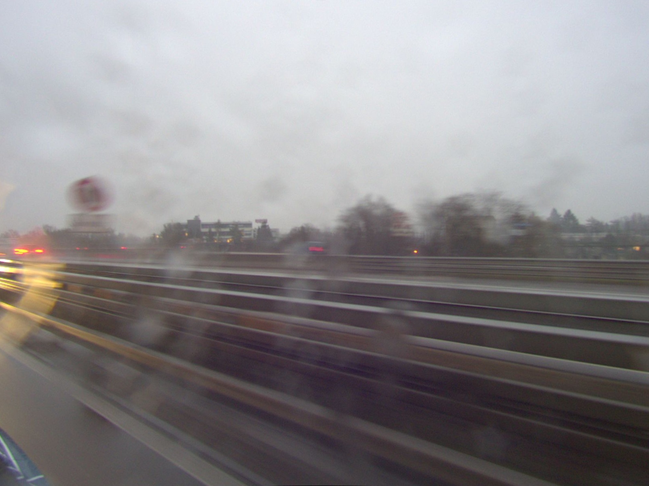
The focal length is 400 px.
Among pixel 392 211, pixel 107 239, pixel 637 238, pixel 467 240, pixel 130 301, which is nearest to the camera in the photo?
pixel 107 239

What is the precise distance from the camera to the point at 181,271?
24.0 feet

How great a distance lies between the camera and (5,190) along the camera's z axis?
795 cm

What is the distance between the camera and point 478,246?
117ft

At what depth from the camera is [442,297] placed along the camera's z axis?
4085 millimetres

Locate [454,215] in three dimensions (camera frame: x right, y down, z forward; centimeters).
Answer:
(1089, -222, 3398)

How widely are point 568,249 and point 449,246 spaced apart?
28.1 meters

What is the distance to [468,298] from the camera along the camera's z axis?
153 inches

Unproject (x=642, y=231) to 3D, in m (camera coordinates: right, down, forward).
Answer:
(12.37, -0.42, 15.78)

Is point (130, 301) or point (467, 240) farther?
point (467, 240)

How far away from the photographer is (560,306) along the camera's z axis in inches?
134

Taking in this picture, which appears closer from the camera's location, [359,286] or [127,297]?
[359,286]

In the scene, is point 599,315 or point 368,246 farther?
point 368,246

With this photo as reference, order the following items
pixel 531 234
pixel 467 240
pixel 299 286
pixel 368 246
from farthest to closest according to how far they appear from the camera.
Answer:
pixel 368 246
pixel 467 240
pixel 531 234
pixel 299 286

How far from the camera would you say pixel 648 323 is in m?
3.31

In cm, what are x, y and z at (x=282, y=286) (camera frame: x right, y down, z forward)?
(-57, 57, 554)

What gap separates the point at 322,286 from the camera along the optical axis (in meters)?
5.07

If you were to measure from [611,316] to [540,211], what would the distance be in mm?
30447

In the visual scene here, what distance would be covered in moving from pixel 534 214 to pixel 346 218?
69.1ft

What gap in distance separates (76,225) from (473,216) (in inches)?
1301

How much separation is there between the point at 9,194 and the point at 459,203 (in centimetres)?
3124

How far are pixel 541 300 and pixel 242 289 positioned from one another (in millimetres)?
4568

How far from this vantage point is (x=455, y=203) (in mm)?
35028
